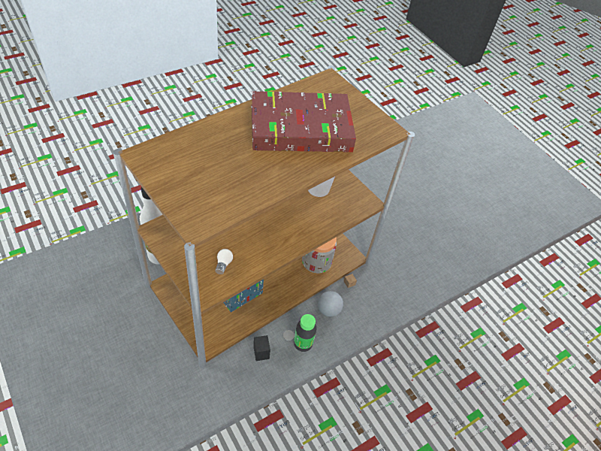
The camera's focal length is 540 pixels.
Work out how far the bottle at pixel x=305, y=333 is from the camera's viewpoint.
About 109.9 centimetres.
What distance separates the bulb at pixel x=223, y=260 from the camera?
About 99.7 centimetres.
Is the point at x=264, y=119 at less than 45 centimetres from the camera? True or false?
False.
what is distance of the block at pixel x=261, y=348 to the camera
About 110.6 centimetres.
